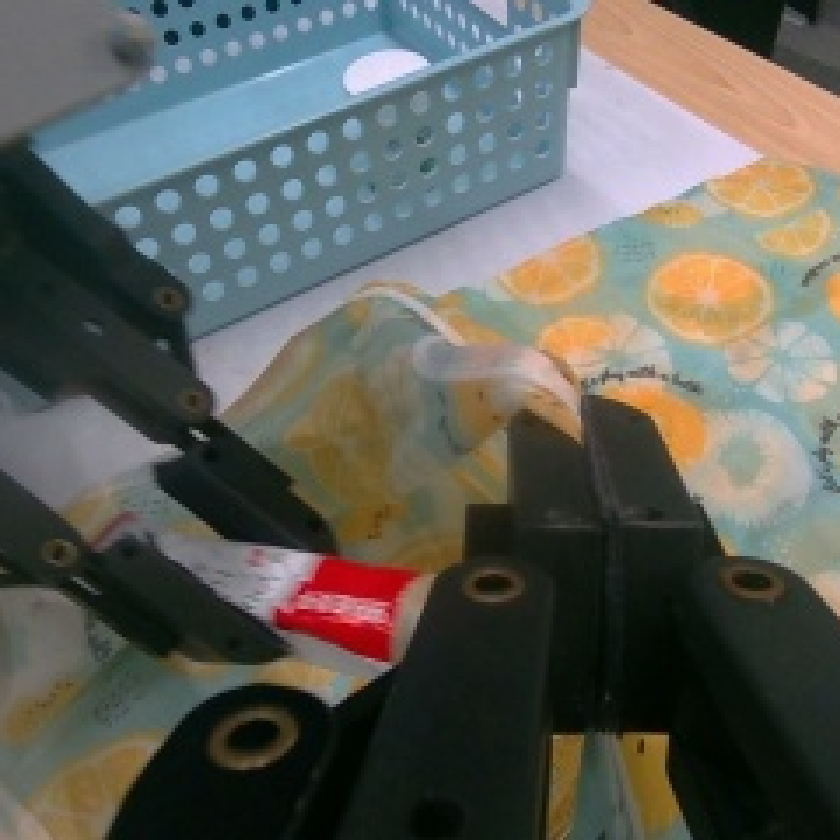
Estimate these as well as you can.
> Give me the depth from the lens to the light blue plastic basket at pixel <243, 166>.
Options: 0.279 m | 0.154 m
0.279 m
